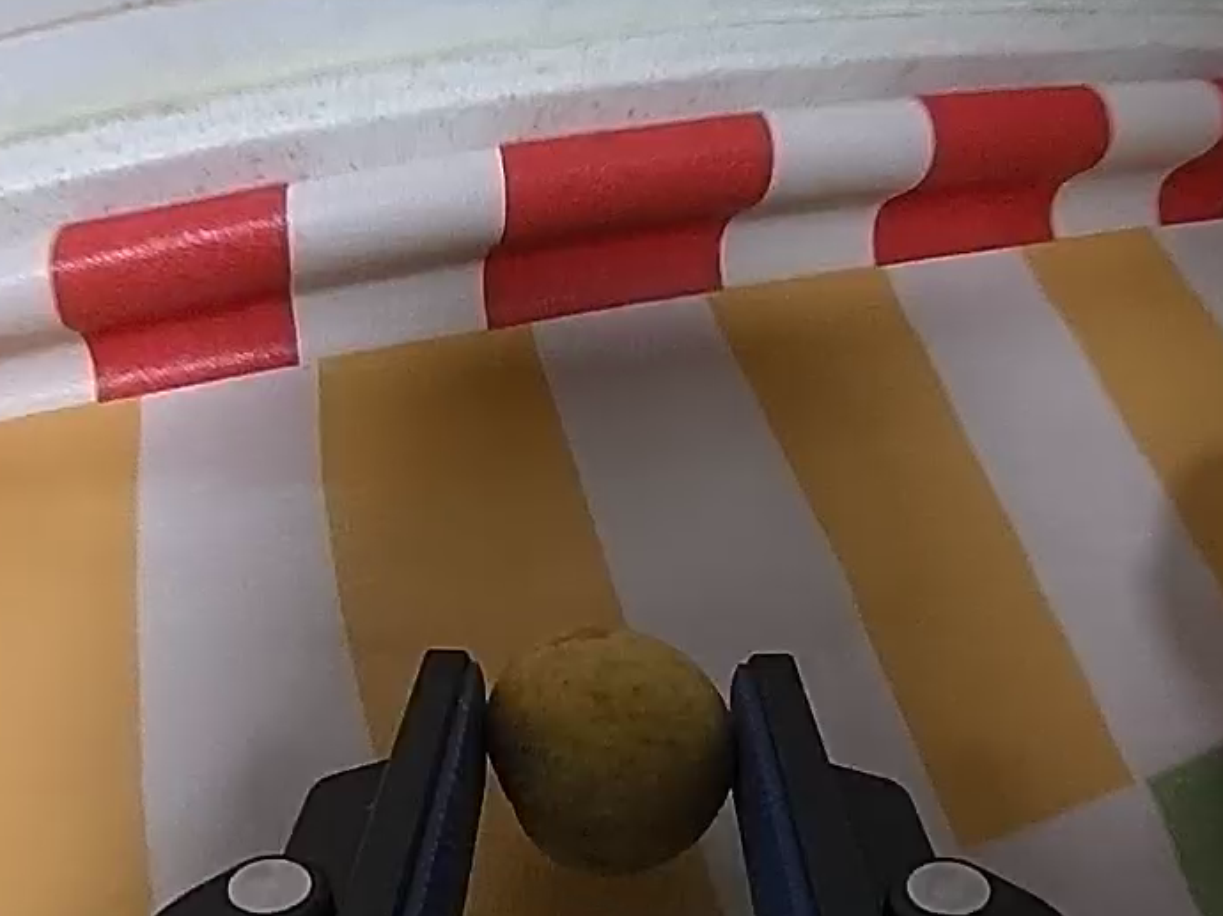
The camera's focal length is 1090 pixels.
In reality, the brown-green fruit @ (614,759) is 2.6 cm wide.
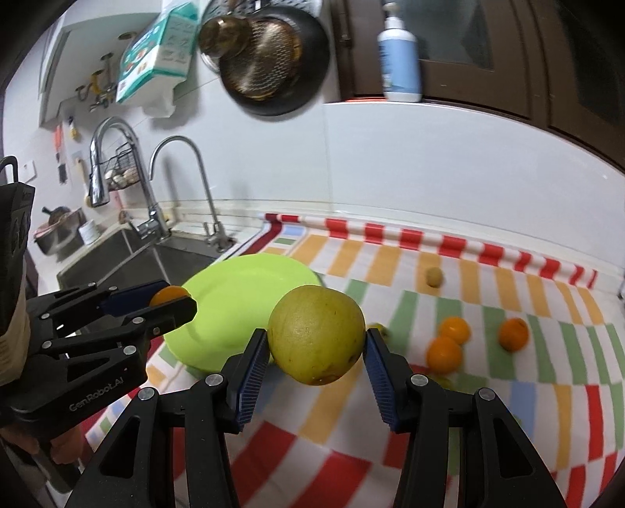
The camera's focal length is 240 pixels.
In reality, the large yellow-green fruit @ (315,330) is 4.6 cm wide.
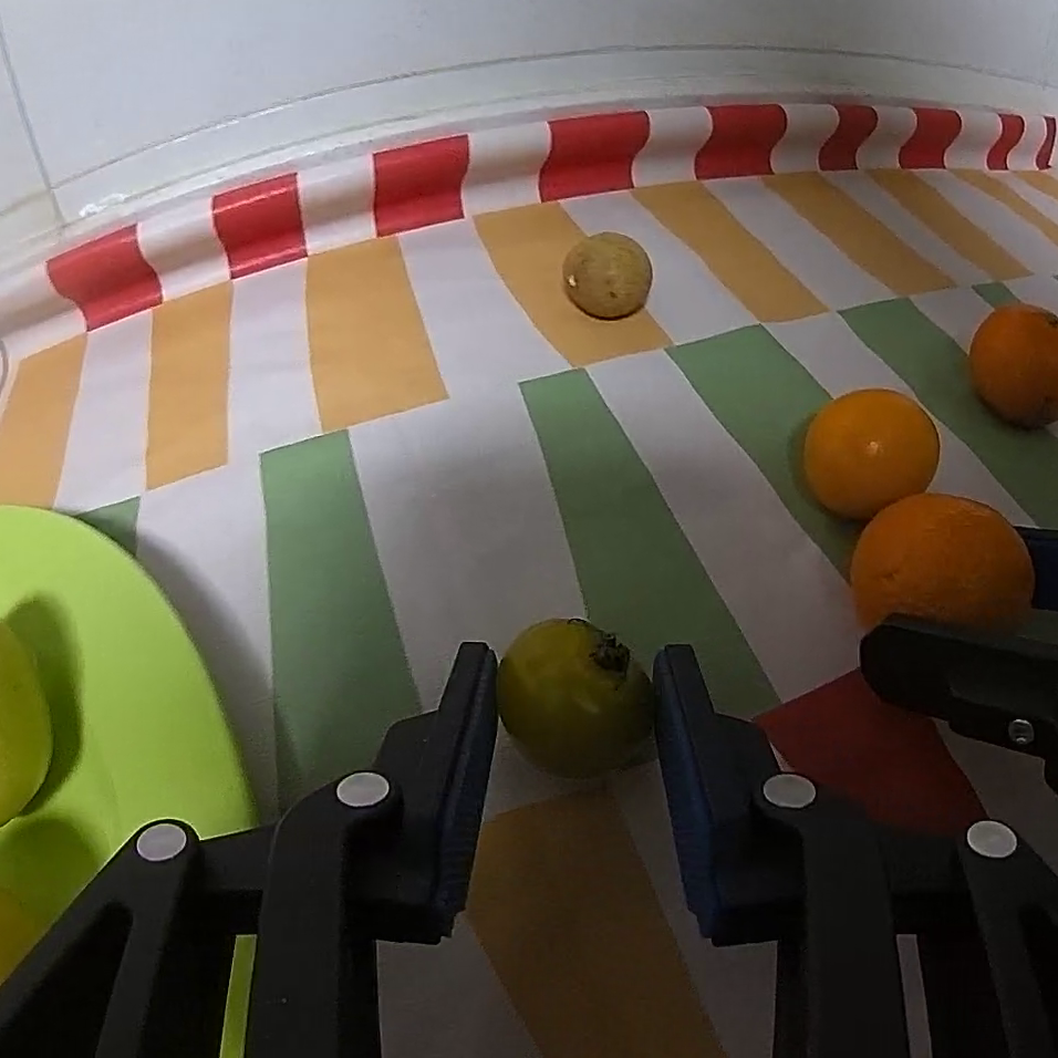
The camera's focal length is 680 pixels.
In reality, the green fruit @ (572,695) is 2.5 cm wide.
